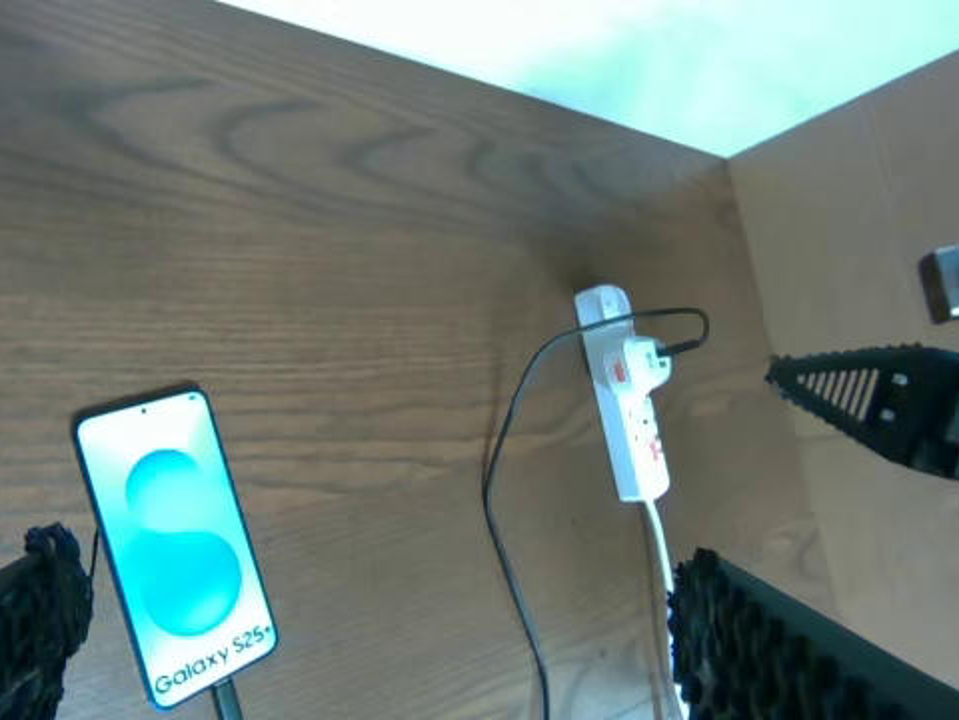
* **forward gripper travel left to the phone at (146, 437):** 22.7 centimetres
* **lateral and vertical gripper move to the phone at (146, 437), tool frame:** 12.9 centimetres to the left; 12.0 centimetres down
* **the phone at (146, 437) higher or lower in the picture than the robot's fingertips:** higher
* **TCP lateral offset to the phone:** 12.9 centimetres to the left
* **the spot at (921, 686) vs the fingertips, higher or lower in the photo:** lower
